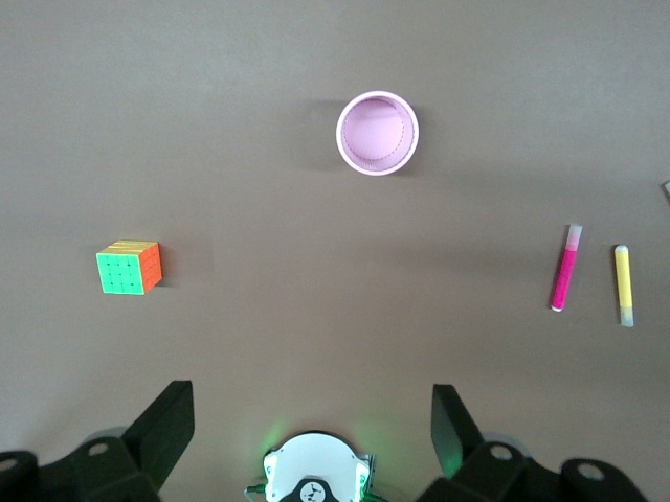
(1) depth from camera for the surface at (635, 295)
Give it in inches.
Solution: about 23.4 in
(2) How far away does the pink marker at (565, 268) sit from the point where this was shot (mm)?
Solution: about 577 mm
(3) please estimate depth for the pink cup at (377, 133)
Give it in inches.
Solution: about 20.7 in
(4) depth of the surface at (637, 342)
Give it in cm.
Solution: about 62.0 cm
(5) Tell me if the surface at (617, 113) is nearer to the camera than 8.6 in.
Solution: nope
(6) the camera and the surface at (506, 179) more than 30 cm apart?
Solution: yep
